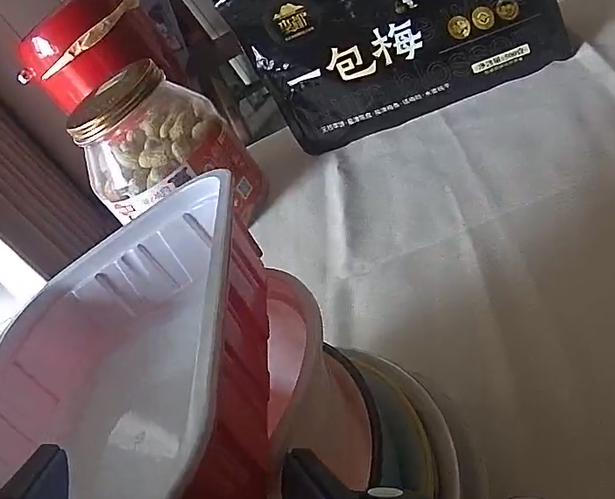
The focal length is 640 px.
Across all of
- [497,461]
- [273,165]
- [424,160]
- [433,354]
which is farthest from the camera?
[273,165]

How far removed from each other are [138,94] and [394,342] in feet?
0.859

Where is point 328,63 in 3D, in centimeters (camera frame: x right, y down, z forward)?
(2.0, -14.2, 48.9)

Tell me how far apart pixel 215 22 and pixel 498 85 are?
1261 mm

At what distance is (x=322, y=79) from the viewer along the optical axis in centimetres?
49.7

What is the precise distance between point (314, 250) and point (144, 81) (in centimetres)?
17.8

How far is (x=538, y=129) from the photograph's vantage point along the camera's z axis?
0.425m

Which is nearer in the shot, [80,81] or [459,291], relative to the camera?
[459,291]

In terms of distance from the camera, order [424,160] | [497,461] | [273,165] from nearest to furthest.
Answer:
[497,461], [424,160], [273,165]

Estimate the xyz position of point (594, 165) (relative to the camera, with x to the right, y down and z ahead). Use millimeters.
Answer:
(179, -53, 374)

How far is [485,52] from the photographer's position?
459 millimetres

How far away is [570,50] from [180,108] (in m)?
0.306

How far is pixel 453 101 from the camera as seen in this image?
0.491 metres

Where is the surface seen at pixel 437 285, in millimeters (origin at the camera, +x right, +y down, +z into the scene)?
(76, 20, 376)

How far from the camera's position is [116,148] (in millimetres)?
479

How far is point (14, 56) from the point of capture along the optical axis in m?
1.426

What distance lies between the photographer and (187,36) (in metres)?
1.640

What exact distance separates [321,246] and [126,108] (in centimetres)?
17.5

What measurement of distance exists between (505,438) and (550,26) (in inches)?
12.12

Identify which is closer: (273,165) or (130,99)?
(130,99)

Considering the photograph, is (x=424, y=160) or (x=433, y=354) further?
(x=424, y=160)

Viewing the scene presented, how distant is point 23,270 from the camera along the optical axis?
4.399 feet

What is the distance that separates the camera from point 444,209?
419 millimetres
